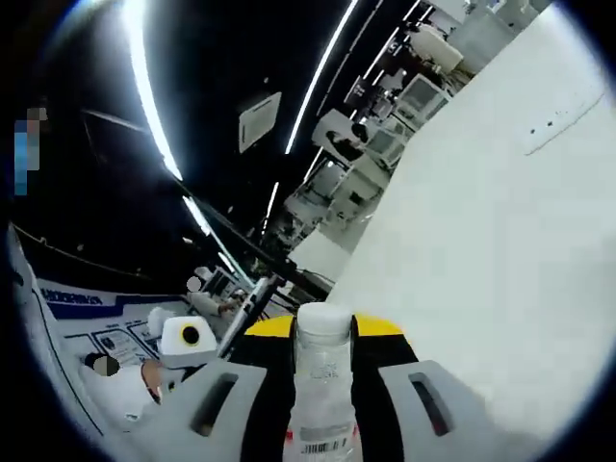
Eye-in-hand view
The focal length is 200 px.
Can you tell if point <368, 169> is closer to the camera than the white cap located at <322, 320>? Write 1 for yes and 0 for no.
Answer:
0
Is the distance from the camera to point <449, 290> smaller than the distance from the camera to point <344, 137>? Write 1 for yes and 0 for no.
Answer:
1
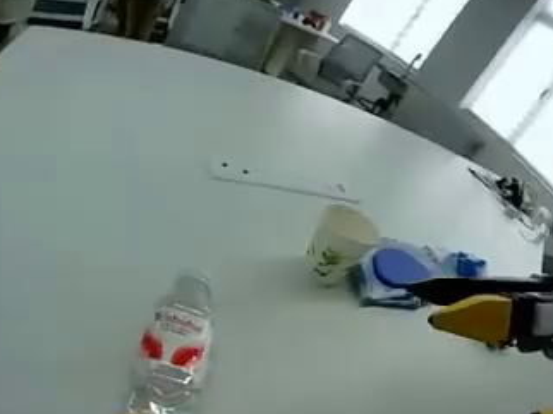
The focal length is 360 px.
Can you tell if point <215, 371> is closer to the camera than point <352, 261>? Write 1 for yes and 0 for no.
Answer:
1
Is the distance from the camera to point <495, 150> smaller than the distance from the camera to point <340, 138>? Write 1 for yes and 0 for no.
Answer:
0
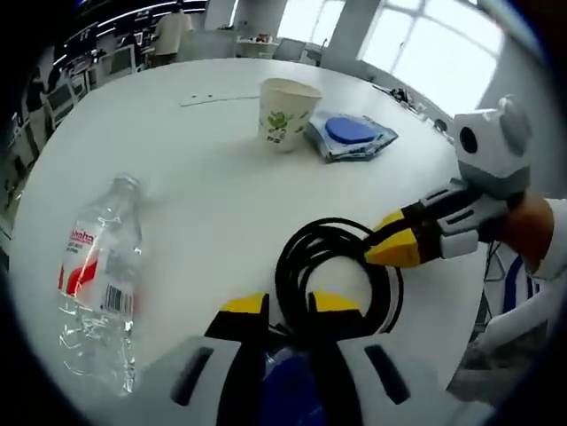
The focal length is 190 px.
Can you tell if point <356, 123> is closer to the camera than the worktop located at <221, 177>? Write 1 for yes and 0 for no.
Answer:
0
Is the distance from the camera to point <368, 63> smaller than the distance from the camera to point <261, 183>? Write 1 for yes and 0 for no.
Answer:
0
